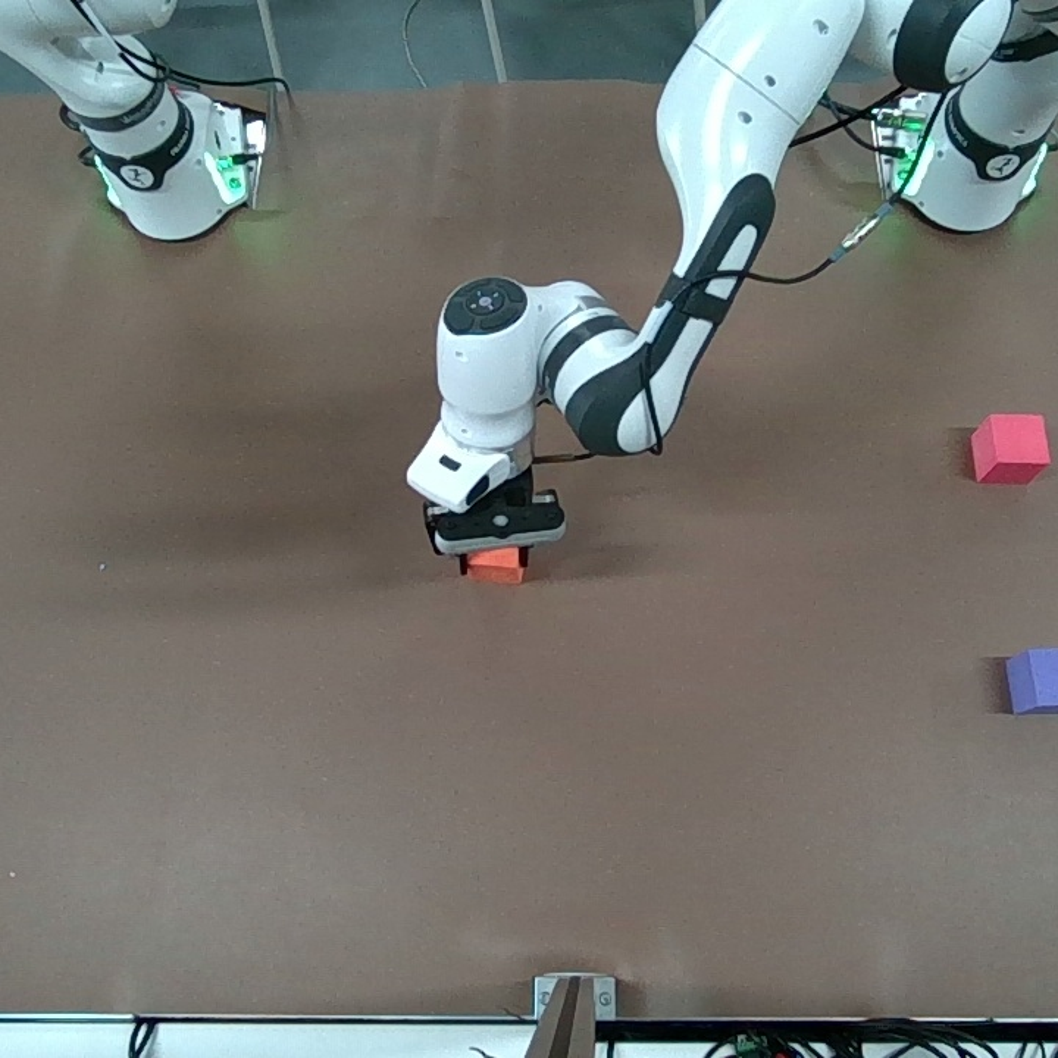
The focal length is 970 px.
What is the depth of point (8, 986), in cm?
97.4
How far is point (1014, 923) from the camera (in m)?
0.978
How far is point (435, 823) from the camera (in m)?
1.025
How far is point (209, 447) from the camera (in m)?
1.187
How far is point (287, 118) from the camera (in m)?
1.351
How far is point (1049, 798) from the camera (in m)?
1.022
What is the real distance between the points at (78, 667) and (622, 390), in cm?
71.8
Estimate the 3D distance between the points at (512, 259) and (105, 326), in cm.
53.0
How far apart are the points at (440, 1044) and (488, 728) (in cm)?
31.2
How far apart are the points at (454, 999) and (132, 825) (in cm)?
38.7
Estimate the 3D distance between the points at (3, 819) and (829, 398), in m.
1.049
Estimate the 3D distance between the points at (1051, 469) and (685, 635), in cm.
48.3
